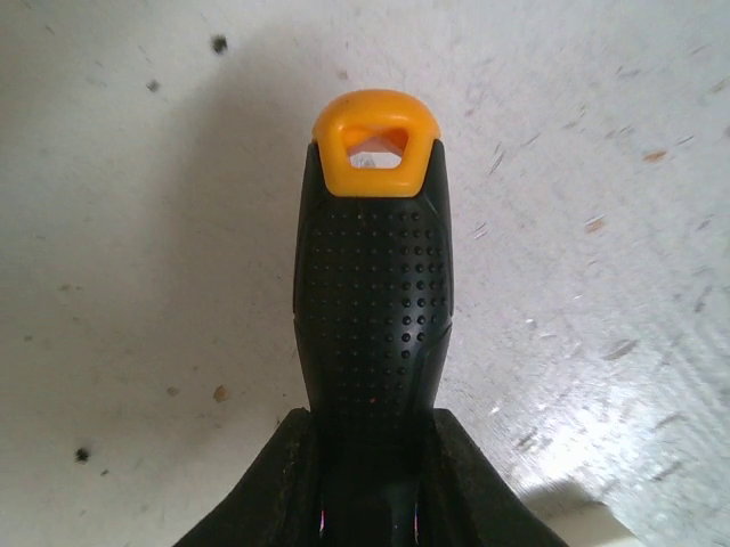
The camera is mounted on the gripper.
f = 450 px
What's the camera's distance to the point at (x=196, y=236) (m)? approx. 0.114 metres
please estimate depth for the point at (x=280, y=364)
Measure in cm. approx. 11.6 centimetres
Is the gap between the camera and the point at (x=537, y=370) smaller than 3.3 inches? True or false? false
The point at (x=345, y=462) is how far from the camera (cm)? approx. 8.1 centimetres
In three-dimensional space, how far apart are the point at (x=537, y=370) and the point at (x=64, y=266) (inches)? approx. 5.0 inches
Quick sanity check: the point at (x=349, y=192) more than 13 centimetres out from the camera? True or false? false
